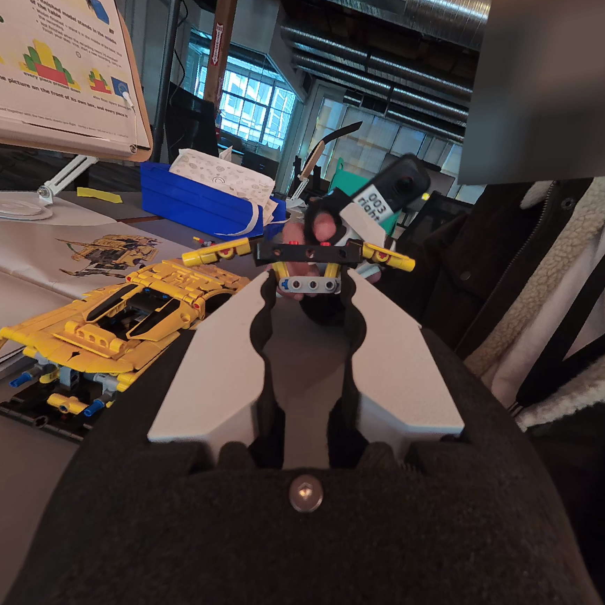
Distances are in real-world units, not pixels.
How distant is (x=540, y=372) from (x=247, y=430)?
0.341 meters

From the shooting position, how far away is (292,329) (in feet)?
1.278

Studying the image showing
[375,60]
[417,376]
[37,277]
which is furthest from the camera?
[375,60]

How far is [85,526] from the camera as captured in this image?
5.1cm

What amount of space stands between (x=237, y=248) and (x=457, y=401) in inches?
4.30

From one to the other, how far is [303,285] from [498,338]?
1.036 ft

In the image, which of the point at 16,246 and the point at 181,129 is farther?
the point at 181,129

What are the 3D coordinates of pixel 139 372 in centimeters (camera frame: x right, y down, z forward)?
(-10.4, 4.5, 18.6)

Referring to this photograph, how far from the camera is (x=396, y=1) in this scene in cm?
261.2

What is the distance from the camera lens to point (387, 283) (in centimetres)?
45.8

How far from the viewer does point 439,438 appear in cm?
6.2

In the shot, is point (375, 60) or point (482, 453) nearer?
point (482, 453)

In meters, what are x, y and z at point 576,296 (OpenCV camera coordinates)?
(0.290, -0.007, 0.286)

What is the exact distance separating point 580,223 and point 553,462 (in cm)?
25.0

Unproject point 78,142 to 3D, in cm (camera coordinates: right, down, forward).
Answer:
(-28.8, -20.7, 37.1)

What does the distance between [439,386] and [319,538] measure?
47 mm

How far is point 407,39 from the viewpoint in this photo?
4.117 metres

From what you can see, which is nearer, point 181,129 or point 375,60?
point 181,129

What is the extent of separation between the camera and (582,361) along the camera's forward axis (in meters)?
0.254

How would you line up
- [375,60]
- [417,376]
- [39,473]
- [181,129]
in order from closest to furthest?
[417,376], [39,473], [181,129], [375,60]

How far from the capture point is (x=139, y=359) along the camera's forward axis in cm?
19.3

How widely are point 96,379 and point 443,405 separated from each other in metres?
0.206

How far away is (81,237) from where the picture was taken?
0.413 meters
